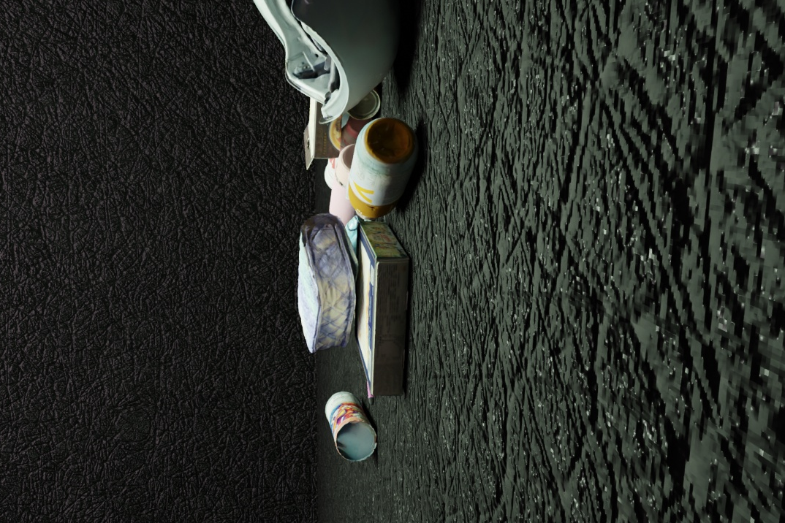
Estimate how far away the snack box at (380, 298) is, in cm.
88.0
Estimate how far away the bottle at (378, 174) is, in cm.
78.4
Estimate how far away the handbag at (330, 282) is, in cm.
95.9
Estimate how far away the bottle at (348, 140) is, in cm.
112.5
